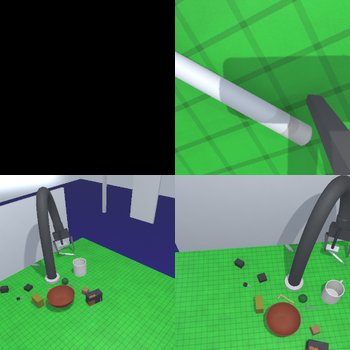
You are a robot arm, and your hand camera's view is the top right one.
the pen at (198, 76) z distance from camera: 0.104 m
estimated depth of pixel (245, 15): 0.101 m
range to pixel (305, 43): 0.108 m
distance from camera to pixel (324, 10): 0.101 m
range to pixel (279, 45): 0.108 m
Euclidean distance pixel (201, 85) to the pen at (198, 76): 0.004 m
